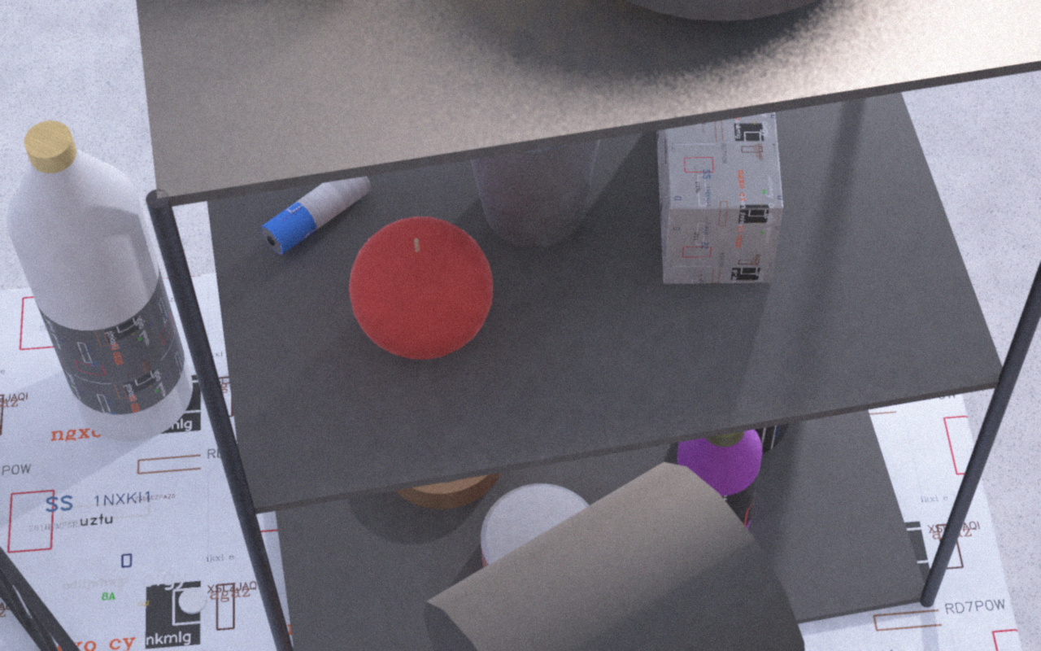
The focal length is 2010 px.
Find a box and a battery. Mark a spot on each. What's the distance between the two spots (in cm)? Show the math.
Box: at (720, 201), depth ≈ 115.0 cm
Battery: at (313, 211), depth ≈ 122.3 cm
Gap in the image plane ≈ 24.0 cm
Depth gap = 122.3 - 115.0 = 7.3 cm
Total distance = sqrt(gap in the image plane^2 + depth gap^2) = sqrt(24.0^2 + 7.3^2) = 25.1 cm
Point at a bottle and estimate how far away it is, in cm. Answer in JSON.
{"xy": [98, 288], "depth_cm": 134.1}
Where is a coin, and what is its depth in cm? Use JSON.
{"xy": [193, 600], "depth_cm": 143.7}
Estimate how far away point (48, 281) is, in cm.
133.5
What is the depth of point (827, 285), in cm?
121.2
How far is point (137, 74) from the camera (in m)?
2.637
